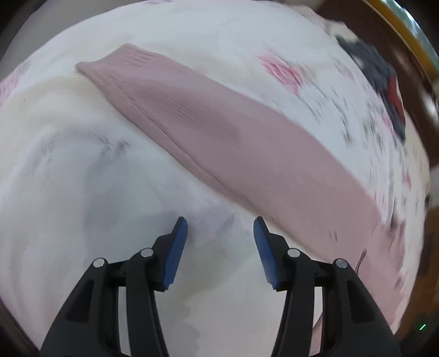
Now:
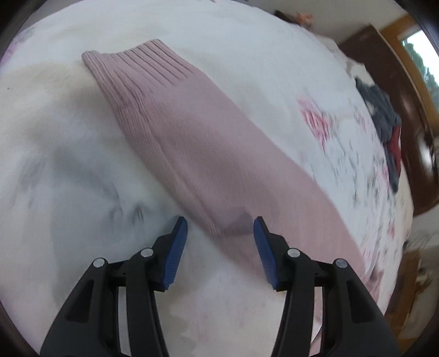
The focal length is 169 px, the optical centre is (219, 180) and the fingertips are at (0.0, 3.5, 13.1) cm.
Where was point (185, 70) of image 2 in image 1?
[149, 56]
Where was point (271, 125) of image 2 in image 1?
[227, 77]
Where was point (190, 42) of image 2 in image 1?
[152, 37]
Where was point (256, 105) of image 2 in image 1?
[211, 65]
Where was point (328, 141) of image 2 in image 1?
[303, 87]
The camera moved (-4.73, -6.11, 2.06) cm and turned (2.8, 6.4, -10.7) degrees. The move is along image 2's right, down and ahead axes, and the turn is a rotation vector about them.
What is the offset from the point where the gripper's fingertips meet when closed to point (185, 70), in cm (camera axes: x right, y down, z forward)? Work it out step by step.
Match in image 1: (149, 56)
Lens distortion: too large to triangulate
Estimated depth ≈ 14.4 cm
Right of the camera ≈ -3.4 cm
Down from the camera ≈ -11.2 cm
Offset = (right, down, depth) − fingertips = (-3.4, -11.2, 14.4) − (0.0, 3.5, 13.1) = (-3.4, -14.7, 1.3) cm
Between the fingers? no
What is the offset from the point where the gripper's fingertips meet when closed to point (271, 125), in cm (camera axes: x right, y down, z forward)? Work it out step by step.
Match in image 1: (227, 77)
Lens distortion: large, but it mostly cancels out here
Without the rotation = (227, 77) rotated by (-2.8, -6.4, 10.7) degrees = (226, 90)
Shift in x = 226 − 271 = -45 px
Pixels from centre = 226 − 219 = 7 px
Depth = (focal length × move right − pixels from centre × move ahead) ÷ shift = (169 × (-4.73) − 7 × 2.06) ÷ (-45) = (-799.37 − 14.42) ÷ (-45) = -813.79 ÷ (-45) = 18.1 cm
Right of the camera ≈ 6.0 cm
Down from the camera ≈ -6.3 cm
Offset = (right, down, depth) − fingertips = (6.0, -6.3, 18.1) − (0.0, 3.5, 13.1) = (6.0, -9.8, 5.0) cm
Between the fingers? no
